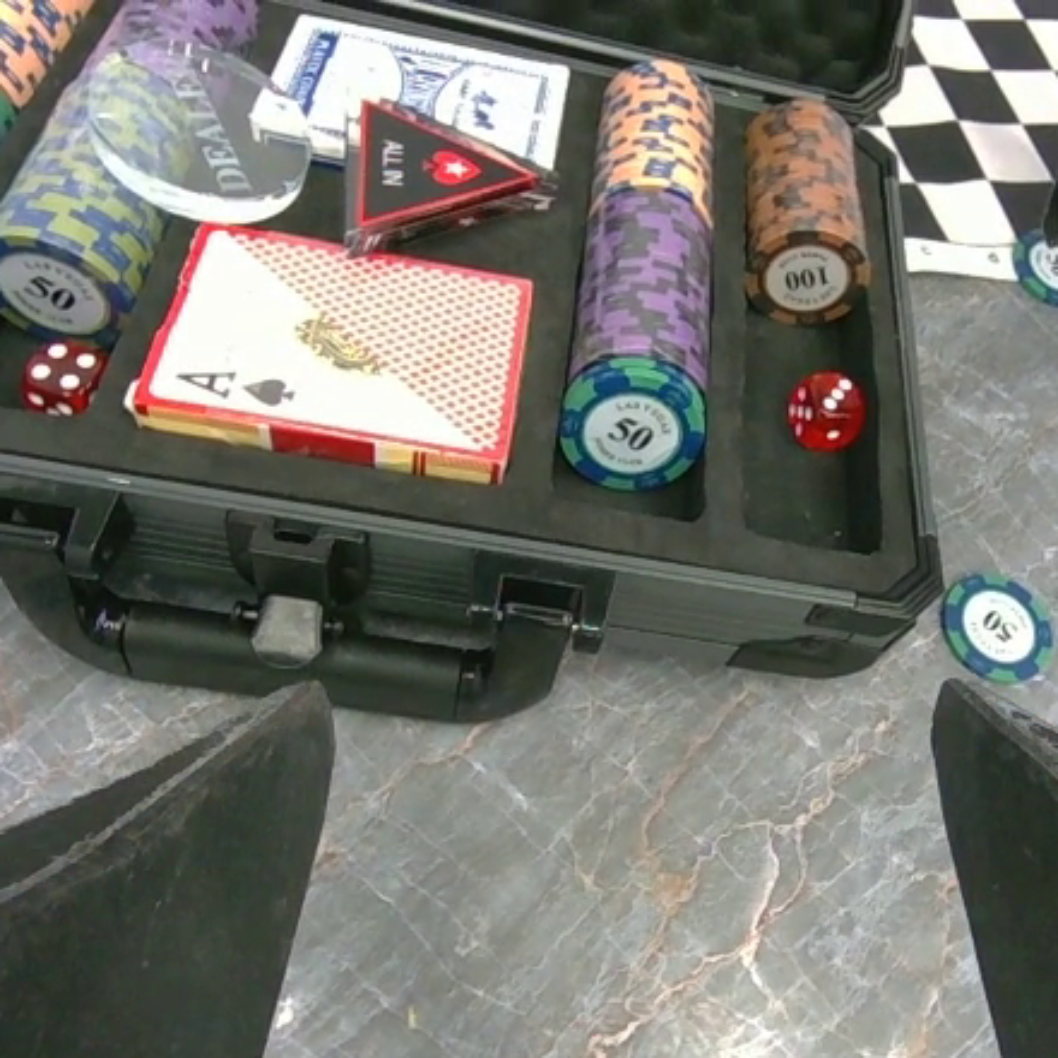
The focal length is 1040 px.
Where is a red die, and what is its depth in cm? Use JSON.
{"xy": [823, 409], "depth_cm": 31.3}
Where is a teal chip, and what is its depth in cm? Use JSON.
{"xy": [994, 619], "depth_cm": 35.5}
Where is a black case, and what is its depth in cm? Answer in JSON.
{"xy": [244, 571], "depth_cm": 26.4}
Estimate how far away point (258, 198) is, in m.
0.28
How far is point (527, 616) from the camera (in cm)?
25.5
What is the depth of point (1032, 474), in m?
0.39
